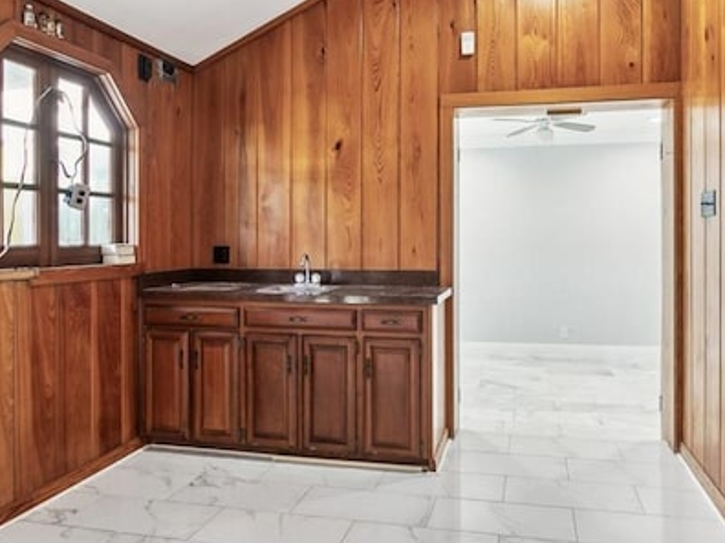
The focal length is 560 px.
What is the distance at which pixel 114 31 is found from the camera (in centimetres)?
319

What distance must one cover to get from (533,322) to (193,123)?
4186 millimetres

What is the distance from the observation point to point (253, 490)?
296 centimetres

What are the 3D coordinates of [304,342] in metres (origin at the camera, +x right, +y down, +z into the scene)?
(-0.32, 0.40, 3.25)

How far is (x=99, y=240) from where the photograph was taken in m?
3.34

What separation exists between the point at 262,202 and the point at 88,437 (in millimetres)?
1713

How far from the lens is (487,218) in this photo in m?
6.25

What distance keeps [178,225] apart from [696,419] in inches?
131

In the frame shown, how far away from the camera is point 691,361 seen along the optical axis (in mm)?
2994

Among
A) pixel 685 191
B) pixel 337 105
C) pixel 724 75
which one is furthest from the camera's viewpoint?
pixel 337 105

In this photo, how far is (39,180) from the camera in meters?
2.90

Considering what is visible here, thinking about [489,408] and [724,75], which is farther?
[489,408]

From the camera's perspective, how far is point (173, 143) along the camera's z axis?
374cm

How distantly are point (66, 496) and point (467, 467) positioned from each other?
6.72 ft

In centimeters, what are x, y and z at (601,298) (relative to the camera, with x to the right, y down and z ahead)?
(266, 30, 600)

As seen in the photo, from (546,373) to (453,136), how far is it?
275 cm

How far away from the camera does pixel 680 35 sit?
3.03 metres

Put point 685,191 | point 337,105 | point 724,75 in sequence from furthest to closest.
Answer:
point 337,105 → point 685,191 → point 724,75

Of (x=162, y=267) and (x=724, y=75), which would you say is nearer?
(x=724, y=75)

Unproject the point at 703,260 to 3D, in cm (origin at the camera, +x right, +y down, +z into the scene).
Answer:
(175, -6, 272)

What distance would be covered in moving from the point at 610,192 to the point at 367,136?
3551 millimetres

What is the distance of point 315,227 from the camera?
375 centimetres

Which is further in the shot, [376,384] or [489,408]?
[489,408]
